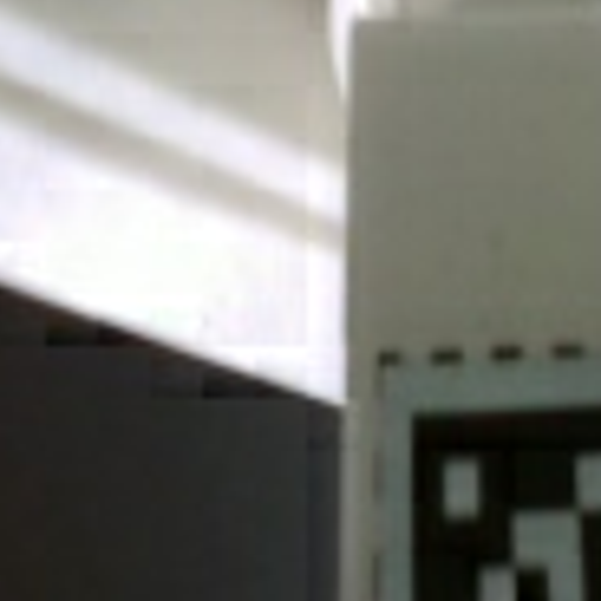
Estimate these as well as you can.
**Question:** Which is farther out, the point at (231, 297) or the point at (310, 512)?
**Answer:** The point at (310, 512).

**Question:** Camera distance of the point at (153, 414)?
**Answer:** Approximately 230 millimetres.

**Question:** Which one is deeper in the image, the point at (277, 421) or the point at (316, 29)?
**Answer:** The point at (277, 421).

